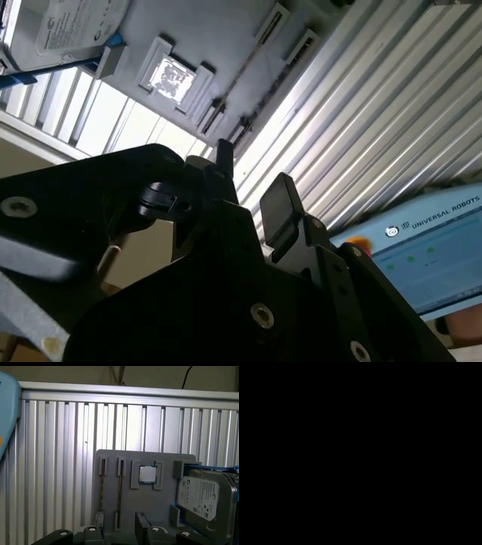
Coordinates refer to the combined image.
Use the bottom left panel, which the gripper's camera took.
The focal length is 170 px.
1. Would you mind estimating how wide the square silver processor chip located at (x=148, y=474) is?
roughly 0.033 metres
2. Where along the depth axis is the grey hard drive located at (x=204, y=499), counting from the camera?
roughly 0.258 metres
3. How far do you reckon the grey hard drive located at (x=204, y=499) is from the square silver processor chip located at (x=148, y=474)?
roughly 0.109 metres
